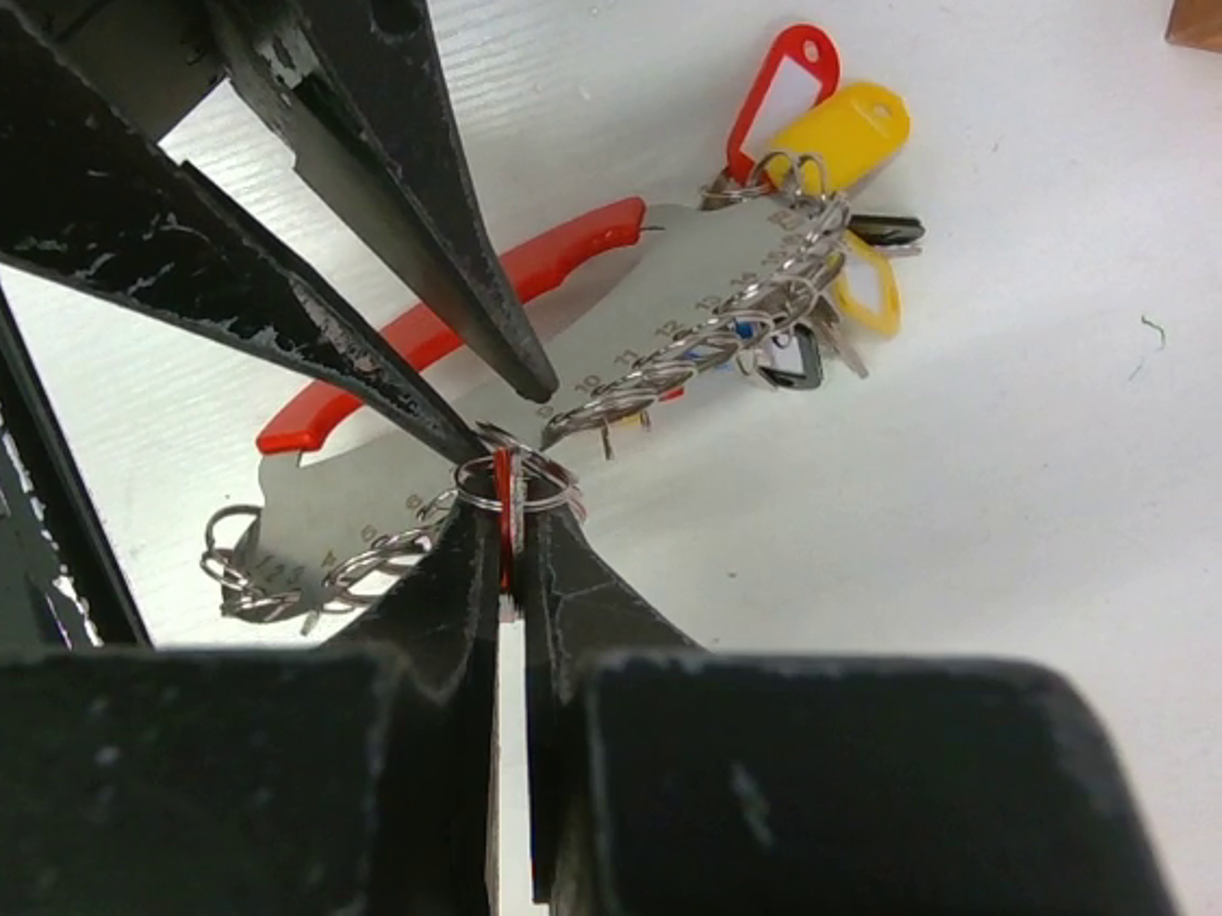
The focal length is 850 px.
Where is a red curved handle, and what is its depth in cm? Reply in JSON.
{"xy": [539, 263], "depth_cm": 22.6}
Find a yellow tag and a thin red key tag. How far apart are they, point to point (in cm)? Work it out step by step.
Yellow tag: at (862, 291), depth ≈ 23.3 cm
Thin red key tag: at (799, 70), depth ≈ 22.7 cm
Gap in the image plane ≈ 6.2 cm
Depth gap = 23.3 - 22.7 = 0.6 cm
Total distance = √(gap in the image plane² + depth gap²) = √(6.2² + 0.6²) = 6.2 cm
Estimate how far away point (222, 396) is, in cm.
24.3
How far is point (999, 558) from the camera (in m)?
0.24
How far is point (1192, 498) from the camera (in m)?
0.24
